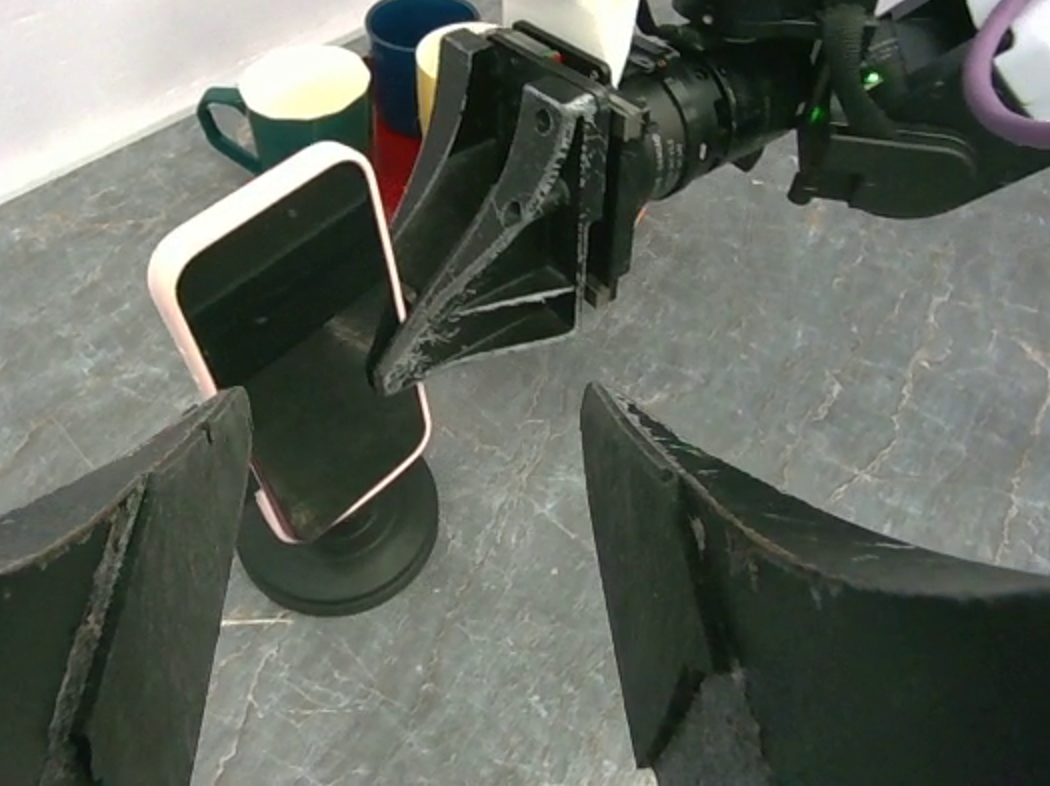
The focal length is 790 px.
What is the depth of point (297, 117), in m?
0.479
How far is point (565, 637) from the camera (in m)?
0.390
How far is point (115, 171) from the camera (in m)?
0.628
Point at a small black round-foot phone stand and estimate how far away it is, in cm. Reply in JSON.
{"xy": [341, 575], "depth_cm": 39.6}
